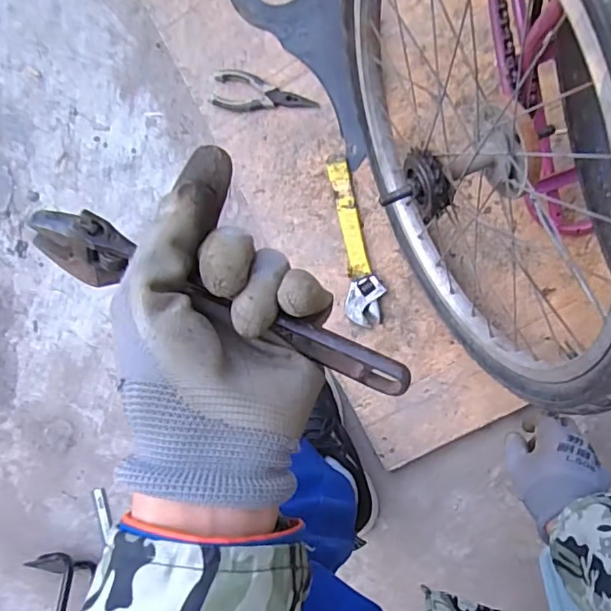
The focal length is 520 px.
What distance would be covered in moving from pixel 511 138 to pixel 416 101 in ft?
0.94

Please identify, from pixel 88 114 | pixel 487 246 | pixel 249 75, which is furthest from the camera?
pixel 88 114

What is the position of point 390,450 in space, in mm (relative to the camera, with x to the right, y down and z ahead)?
(117, 199, 689)

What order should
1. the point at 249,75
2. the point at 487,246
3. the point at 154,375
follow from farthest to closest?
the point at 249,75 → the point at 487,246 → the point at 154,375

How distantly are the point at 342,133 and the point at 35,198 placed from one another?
0.50m

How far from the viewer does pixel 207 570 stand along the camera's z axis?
0.19 m

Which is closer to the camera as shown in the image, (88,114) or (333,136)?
(333,136)

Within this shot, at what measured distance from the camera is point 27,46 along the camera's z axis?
0.91m

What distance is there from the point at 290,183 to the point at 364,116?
0.16 m

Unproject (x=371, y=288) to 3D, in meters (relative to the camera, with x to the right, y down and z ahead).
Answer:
(0.092, -0.021, 0.705)

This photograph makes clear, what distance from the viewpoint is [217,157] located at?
0.815ft

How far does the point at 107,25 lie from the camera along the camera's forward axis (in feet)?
2.87

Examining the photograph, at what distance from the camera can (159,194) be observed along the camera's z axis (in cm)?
82.6

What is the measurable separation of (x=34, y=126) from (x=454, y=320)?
0.73 m

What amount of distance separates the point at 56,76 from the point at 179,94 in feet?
0.70

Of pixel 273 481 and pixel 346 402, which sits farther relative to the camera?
pixel 346 402

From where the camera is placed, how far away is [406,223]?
2.175 ft

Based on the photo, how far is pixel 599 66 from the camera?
0.27 metres

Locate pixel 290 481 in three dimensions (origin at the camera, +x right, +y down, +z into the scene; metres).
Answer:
(-0.006, 0.075, 0.215)

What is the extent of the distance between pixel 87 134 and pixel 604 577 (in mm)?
895

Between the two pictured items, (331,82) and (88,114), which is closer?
(331,82)

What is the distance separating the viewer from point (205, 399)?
0.667ft

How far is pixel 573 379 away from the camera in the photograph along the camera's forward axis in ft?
1.31
